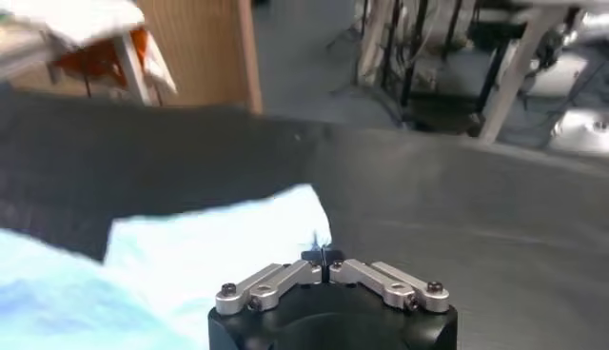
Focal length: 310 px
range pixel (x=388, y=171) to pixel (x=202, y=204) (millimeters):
219
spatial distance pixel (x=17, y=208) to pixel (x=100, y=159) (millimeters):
106
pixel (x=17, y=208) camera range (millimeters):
338
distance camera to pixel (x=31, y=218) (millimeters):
326
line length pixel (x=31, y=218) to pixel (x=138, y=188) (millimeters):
104
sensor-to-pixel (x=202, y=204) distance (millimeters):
337
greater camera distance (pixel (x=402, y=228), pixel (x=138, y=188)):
pixel (x=138, y=188)
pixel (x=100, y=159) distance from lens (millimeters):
418
